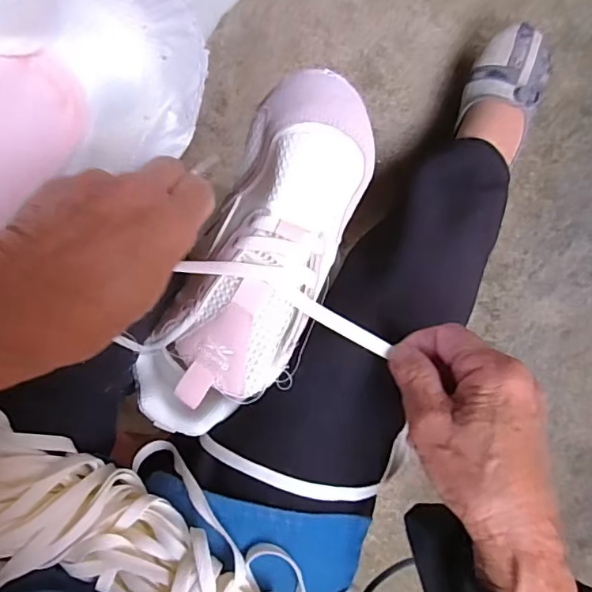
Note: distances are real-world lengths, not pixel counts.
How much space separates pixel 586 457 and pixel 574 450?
0.02 meters

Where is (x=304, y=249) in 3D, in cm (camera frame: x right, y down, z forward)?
(0.2, -2.6, 28.9)

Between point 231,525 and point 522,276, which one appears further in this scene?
point 522,276

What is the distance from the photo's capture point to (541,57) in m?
0.61

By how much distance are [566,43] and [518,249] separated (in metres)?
0.27

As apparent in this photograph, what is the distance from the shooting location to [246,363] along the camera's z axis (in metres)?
0.29

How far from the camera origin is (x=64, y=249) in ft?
0.61

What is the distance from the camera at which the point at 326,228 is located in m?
0.29

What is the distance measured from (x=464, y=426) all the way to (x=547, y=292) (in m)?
0.56

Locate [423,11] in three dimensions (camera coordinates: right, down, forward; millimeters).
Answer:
(148, -350, 662)

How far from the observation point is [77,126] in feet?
0.83

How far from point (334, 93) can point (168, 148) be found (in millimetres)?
93

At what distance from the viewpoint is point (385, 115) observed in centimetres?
67.3

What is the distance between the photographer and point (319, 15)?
63.1 centimetres

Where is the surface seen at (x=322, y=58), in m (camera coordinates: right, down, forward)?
(0.026, -0.292, 0.647)

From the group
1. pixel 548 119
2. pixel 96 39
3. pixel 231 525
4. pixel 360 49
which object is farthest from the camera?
pixel 548 119

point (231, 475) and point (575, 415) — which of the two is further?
point (575, 415)

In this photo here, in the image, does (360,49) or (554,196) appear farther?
(554,196)

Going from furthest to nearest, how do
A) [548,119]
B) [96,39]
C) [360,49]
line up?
[548,119], [360,49], [96,39]

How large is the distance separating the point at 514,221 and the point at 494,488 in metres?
0.56

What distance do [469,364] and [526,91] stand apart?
0.45 m

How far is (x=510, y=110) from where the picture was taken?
0.60 m

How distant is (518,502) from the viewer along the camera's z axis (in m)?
0.24
